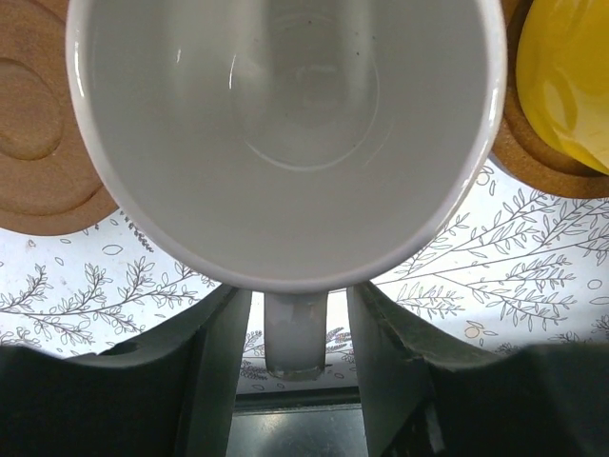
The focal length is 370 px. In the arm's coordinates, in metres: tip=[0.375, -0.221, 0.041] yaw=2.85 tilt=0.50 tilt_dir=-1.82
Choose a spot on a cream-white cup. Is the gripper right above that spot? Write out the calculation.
Cream-white cup: at (285, 124)
Going straight down, the gripper lands at: (297, 279)
Offset right in the picture ≈ -0.005 m
Offset up in the picture ≈ 0.060 m
Picture right, in the arm's axes = (cos(yaw), sin(yaw)) = (cos(2.85), sin(2.85)) = (-0.958, 0.287)
Picture up, in the arm's axes = (-sin(yaw), cos(yaw)) = (-0.287, -0.958)
Move = offset right · picture right + offset up · picture up = -0.005 · (-0.958, 0.287) + 0.060 · (-0.287, -0.958) = (-0.012, -0.059) m
Goal = tip + move = (0.375, -0.221) + (-0.012, -0.059) = (0.363, -0.280) m
Distance to move = √((-0.012)² + (-0.059)²) = 0.060 m
Lined up (within 0.02 m)? 0.060 ≥ 0.02, so no
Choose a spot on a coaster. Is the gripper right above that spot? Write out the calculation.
Coaster: at (38, 143)
Going straight down, the gripper lands at: (297, 279)
Offset right in the picture ≈ -0.113 m
Offset up in the picture ≈ 0.051 m
Picture right, in the arm's axes = (cos(yaw), sin(yaw)) = (cos(2.85), sin(2.85)) = (-0.958, 0.287)
Picture up, in the arm's axes = (-sin(yaw), cos(yaw)) = (-0.287, -0.958)
Move = offset right · picture right + offset up · picture up = -0.113 · (-0.958, 0.287) + 0.051 · (-0.287, -0.958) = (0.094, -0.081) m
Goal = tip + move = (0.375, -0.221) + (0.094, -0.081) = (0.469, -0.302) m
Distance to move = √(0.094² + (-0.081)²) = 0.124 m
Lined up (within 0.02 m)? 0.124 ≥ 0.02, so no
